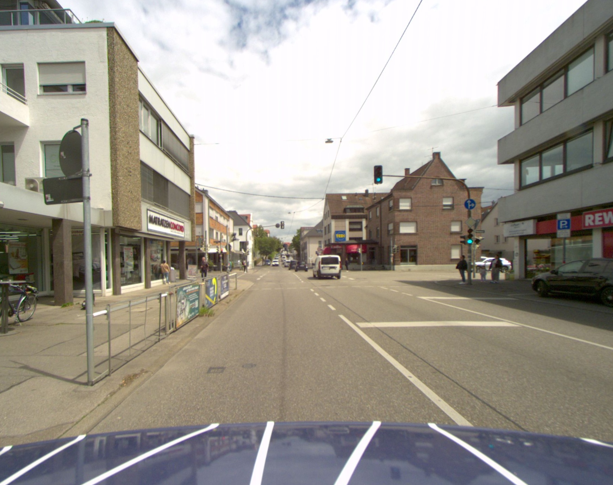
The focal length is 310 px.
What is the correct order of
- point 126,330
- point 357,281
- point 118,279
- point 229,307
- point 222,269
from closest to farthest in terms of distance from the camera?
point 126,330
point 229,307
point 118,279
point 357,281
point 222,269

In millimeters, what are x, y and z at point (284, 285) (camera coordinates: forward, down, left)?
(20326, 2822, 1551)

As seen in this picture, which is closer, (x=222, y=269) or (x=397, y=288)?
(x=397, y=288)

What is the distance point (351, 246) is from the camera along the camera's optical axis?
4676 centimetres

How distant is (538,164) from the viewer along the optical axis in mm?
20667

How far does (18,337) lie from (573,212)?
2191 cm

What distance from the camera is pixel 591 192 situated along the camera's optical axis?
15.0 meters

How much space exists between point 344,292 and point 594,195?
11.0 meters

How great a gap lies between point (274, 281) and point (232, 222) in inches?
1444

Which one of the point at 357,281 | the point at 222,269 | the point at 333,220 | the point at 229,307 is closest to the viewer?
the point at 229,307

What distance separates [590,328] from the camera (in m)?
7.85

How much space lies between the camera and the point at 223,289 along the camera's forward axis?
11817 millimetres

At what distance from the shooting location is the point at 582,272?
11.2m

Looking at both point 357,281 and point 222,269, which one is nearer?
point 357,281

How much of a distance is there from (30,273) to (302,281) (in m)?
15.9

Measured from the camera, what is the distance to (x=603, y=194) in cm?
1440

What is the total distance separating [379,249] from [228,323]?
1622 inches

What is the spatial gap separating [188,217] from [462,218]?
33.3 m

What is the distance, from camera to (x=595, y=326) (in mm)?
8115

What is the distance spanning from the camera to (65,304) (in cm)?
929

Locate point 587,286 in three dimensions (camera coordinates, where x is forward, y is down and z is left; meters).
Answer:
(10.93, 1.44, -8.73)

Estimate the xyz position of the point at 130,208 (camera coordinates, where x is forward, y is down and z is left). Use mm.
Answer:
(13003, -1459, 7677)

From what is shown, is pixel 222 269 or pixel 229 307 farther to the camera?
pixel 222 269
